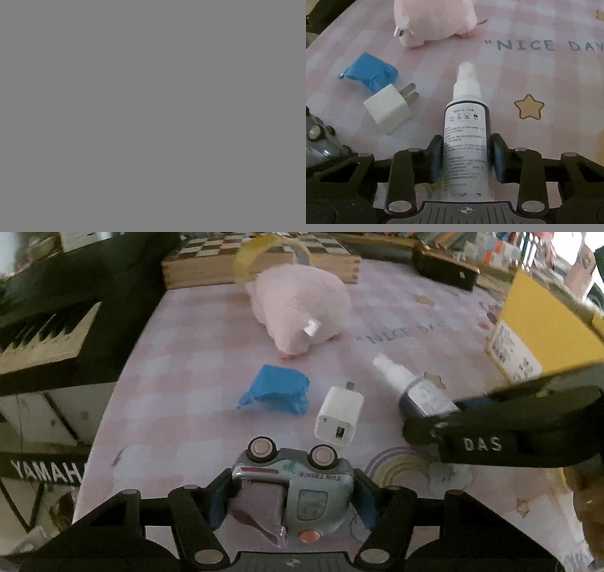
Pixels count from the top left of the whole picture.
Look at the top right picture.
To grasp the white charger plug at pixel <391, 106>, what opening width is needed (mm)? 33 mm
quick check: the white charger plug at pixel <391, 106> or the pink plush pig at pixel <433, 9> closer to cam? That's the white charger plug.
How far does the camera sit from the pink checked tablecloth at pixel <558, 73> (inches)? I'd say 8.2 in.
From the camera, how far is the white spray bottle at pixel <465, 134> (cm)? Around 12.7 cm.
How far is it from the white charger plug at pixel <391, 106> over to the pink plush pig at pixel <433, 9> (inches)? About 3.7 in, straight-line.
